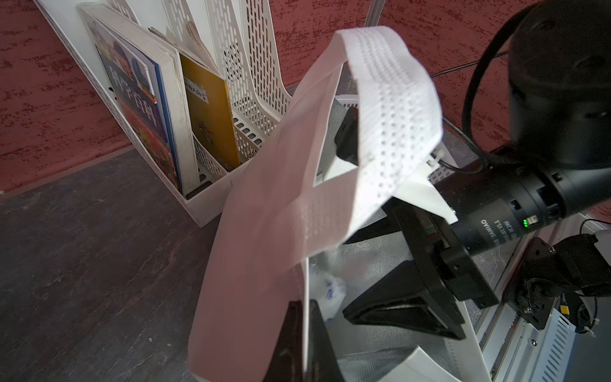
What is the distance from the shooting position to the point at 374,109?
68 mm

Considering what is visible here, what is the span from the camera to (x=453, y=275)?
5.44 inches

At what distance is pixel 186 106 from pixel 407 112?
0.349 m

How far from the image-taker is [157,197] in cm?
43.4

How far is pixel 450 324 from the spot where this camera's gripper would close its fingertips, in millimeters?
112

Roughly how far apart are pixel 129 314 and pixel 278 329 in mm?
368

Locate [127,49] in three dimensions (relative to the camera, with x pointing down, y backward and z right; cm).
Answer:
(-16.3, -26.7, -21.9)

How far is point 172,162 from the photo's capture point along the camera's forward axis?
36.7 centimetres

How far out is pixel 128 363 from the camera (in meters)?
0.301

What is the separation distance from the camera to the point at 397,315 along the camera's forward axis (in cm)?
16.6

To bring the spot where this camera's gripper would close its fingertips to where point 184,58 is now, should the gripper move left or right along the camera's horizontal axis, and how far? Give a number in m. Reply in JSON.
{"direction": "left", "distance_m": 0.168}

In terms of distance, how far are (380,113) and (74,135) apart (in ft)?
2.011

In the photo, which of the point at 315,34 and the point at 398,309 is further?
the point at 315,34

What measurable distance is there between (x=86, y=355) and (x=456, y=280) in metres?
0.465

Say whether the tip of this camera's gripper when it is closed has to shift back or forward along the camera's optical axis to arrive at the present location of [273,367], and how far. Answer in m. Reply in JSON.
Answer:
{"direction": "back", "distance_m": 0.035}

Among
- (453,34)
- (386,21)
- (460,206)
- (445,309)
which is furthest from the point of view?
(386,21)

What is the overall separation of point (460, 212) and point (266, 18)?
1.613 ft

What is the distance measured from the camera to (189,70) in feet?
1.030

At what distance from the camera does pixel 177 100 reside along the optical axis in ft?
1.025

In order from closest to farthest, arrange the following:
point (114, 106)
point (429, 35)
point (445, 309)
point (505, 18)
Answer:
point (445, 309)
point (114, 106)
point (505, 18)
point (429, 35)

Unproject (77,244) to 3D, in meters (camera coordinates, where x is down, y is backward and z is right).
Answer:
(0.089, -0.371, -0.392)

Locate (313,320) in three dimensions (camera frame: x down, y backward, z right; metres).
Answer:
(0.045, -0.078, 0.004)

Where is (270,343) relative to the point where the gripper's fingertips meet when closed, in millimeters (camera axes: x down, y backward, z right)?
(18, -6, -15)

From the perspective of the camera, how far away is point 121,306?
1.097 feet

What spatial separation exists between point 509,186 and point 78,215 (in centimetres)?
61.0

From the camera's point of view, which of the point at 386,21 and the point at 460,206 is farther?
the point at 386,21

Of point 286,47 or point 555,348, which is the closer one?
point 555,348
